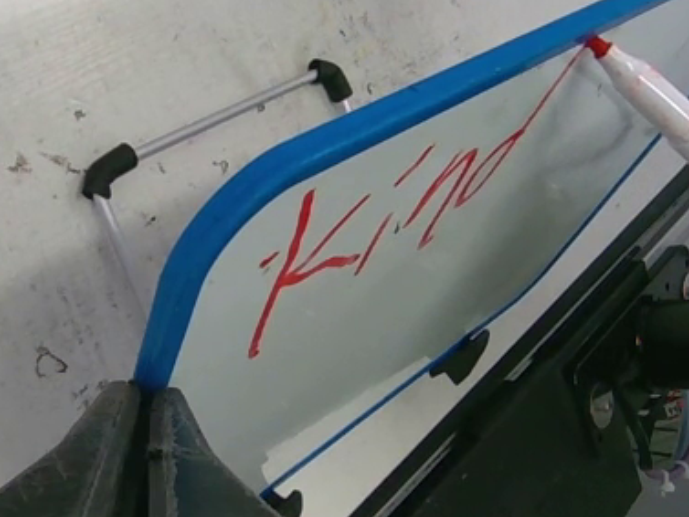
The spot at (313, 338) is at a depth of 0.191 meters.
Relative to the camera, the spot at (276, 24) sits at a depth of 0.372 meters.
Between the spot at (276, 11) and the spot at (264, 419), the one that comes first in depth is the spot at (264, 419).
The distance from the camera to the spot at (119, 351) is 0.295 meters.
The actual distance between the spot at (276, 11) and the spot at (119, 351) is close to 0.176 meters.
The distance between the lens and the spot at (382, 452) is 0.406 meters.
The distance separating the spot at (382, 452) and the spot at (264, 419) is roughly 0.209 meters.
